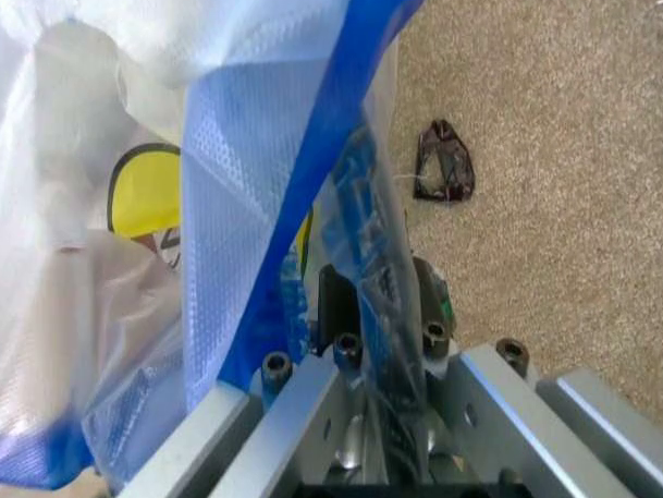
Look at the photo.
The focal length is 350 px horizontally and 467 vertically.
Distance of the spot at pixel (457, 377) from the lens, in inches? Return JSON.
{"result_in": 3.3}
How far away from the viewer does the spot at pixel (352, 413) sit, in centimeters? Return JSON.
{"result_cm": 9.4}
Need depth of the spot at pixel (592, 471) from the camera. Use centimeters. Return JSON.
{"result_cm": 5.8}
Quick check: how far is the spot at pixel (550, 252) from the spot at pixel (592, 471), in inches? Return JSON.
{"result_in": 11.5}
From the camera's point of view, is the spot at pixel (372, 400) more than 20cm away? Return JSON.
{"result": false}
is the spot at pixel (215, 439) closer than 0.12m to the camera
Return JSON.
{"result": true}
